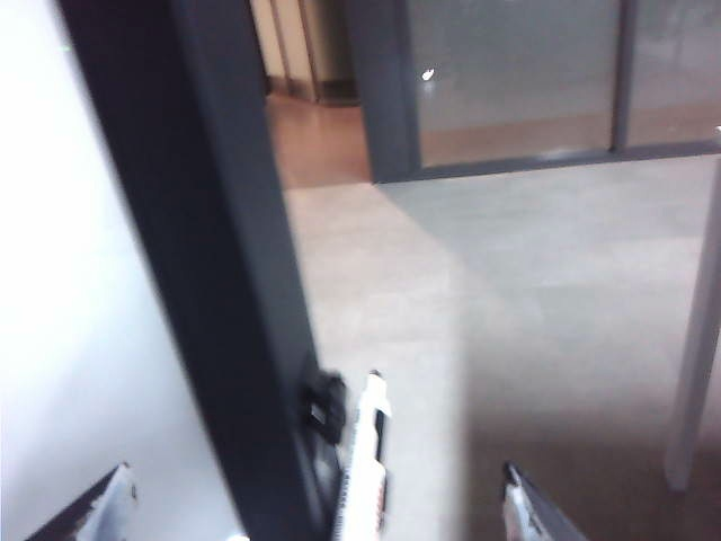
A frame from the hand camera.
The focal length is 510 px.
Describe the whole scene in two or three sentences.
The view is tilted and slightly blurry, showing a pale floor with dark-framed glass panels at the back and an opening beside them. A thick dark edge runs down the left next to a bright white surface, and a slim pen-like object stands near its lower end. The tips of two gripper fingers poke in at the bottom, and a grey post or leg is on the right.
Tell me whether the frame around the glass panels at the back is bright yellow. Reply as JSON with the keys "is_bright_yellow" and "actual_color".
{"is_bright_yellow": false, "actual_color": "dark grey"}
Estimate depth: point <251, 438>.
Around 0.16 m
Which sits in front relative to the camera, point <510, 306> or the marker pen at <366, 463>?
The marker pen at <366, 463>
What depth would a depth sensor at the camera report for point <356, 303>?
Around 2.03 m
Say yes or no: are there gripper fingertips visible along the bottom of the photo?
Yes, two gripper fingertips are visible along the bottom.
